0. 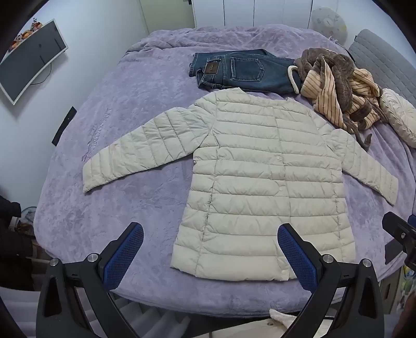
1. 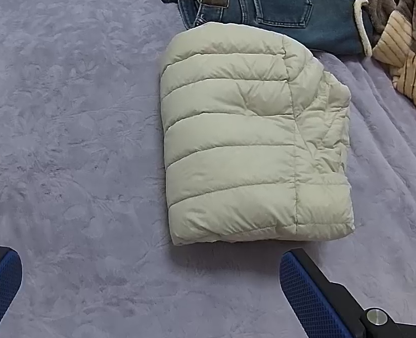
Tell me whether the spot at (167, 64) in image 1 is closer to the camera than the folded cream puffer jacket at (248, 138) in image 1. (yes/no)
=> no
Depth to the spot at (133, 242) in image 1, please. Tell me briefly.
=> About 364mm.
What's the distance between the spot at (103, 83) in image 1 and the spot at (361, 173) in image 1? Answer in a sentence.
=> The distance is about 421mm.
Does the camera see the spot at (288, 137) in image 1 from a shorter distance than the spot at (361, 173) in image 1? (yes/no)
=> yes
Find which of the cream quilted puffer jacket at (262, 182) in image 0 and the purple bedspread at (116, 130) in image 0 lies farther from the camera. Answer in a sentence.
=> The purple bedspread sits farther back.
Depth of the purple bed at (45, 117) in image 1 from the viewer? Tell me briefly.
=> 410mm, roughly.
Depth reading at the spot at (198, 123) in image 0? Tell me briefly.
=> Depth: 425mm.
